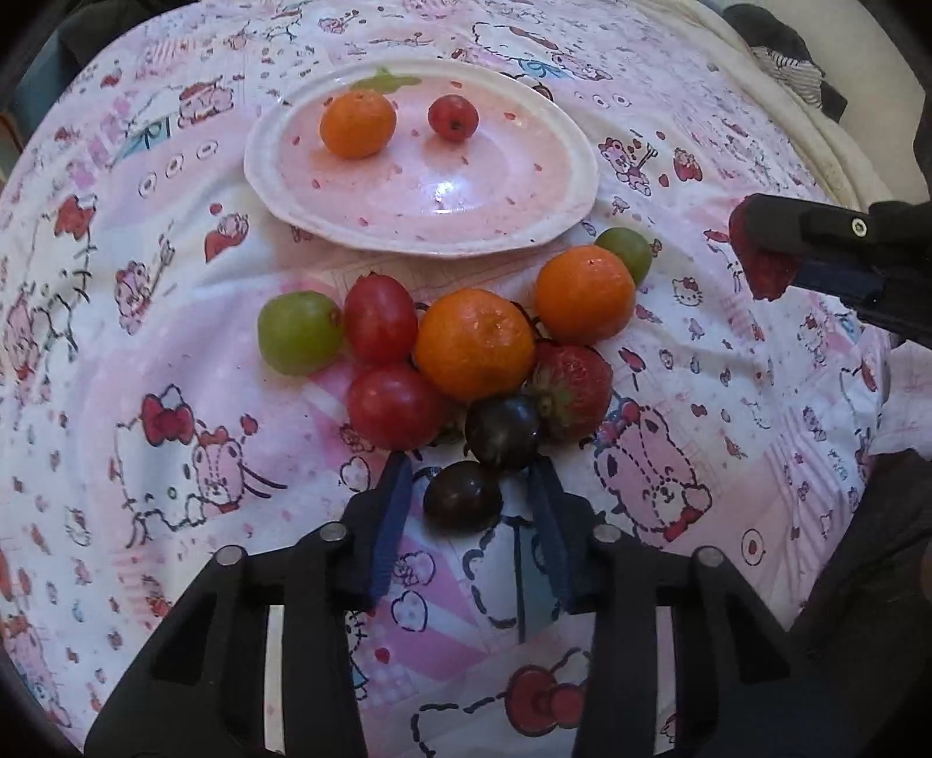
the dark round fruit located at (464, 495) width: 23 millimeters
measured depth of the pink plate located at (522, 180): 189 millimeters
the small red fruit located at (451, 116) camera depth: 170 millimeters
